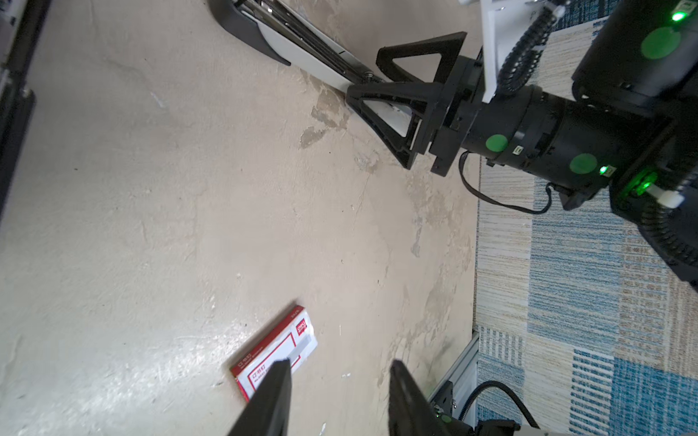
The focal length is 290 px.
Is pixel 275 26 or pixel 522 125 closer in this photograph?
pixel 275 26

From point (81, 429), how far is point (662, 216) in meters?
0.349

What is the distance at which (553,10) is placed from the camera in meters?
0.156

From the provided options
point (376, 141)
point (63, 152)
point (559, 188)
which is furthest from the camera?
point (376, 141)

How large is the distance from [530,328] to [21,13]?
0.838 meters

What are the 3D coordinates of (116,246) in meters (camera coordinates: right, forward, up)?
(-0.121, 0.144, -0.014)

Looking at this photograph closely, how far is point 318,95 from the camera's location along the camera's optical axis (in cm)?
25.0

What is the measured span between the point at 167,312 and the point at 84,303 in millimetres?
40

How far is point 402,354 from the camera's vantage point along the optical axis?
0.409 metres

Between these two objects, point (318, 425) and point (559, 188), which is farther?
point (318, 425)

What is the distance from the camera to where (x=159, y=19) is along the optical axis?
0.152 metres

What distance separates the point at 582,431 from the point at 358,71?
0.809 m

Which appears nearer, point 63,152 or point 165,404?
point 63,152

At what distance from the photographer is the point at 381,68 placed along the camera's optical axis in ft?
0.937

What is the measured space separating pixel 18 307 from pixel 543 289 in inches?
30.99

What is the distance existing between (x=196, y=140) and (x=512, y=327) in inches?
29.97

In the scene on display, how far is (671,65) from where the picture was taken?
0.171 meters

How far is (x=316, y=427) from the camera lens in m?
0.275

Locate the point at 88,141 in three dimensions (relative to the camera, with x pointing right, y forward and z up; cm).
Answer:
(-12.6, 13.2, 3.5)

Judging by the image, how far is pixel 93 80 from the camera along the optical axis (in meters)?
0.132

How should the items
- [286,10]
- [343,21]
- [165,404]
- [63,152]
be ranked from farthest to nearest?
1. [343,21]
2. [286,10]
3. [165,404]
4. [63,152]

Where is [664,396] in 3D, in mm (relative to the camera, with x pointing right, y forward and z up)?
(567, 545, -300)

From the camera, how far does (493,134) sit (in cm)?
22.2
